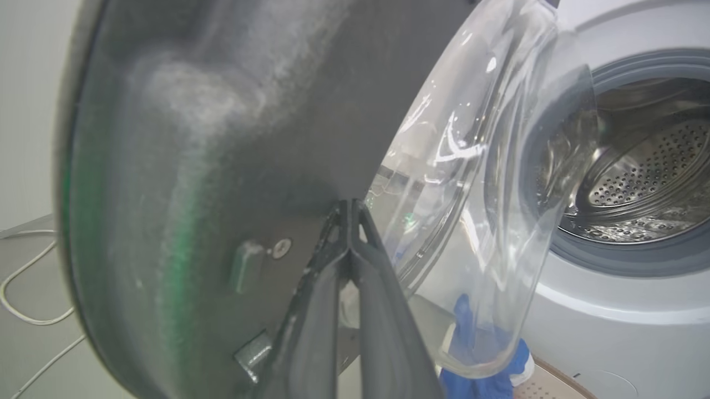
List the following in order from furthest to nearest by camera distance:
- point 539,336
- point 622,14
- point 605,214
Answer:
point 539,336, point 605,214, point 622,14

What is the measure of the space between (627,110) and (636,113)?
0.042 feet

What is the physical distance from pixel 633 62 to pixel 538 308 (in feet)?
1.432

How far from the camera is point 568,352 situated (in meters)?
0.523

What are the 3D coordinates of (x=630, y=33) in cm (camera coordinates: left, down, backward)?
(-35.4, -20.3, -32.7)

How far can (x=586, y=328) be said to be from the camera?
0.485m

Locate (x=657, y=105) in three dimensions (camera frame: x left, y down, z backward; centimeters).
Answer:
(-41.5, -11.9, -35.0)

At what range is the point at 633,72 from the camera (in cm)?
34.3

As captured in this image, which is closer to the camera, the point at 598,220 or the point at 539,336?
the point at 598,220

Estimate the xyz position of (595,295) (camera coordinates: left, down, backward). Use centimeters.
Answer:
(-43.0, 18.6, -46.8)

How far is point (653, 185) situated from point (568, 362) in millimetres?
383

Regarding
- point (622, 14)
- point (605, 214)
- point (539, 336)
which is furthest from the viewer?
point (539, 336)

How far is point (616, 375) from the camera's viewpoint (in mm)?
489

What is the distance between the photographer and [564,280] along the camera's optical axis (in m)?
0.486

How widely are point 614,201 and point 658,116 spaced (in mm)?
141

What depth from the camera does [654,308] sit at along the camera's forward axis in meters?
0.424

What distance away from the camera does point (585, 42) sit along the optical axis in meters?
0.353

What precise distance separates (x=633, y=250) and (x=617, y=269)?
4.1 cm

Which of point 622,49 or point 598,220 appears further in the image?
point 598,220

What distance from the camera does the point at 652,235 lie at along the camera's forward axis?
417mm

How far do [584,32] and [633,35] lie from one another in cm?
5.5

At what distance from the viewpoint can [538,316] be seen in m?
0.524
